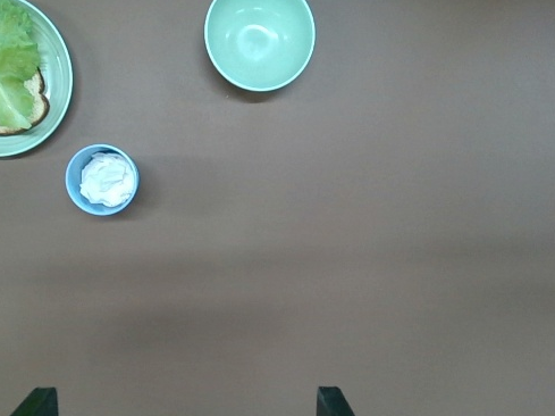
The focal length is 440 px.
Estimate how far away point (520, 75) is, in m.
0.612
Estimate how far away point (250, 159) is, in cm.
60.2
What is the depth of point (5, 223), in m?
0.591
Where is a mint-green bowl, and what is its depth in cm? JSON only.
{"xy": [260, 21], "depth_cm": 56.0}
